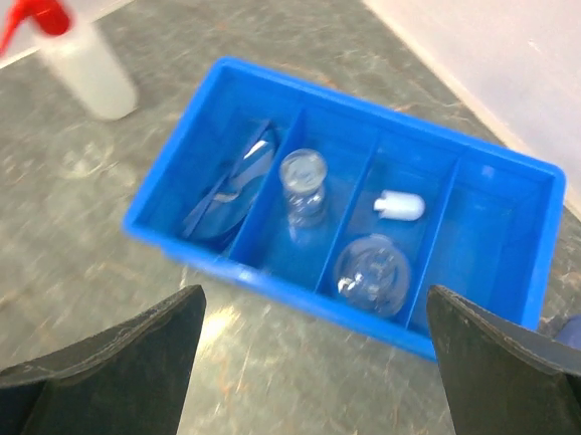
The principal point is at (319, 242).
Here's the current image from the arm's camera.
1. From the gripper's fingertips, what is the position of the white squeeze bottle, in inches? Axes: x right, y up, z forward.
(-9.0, 8.1, 8.5)
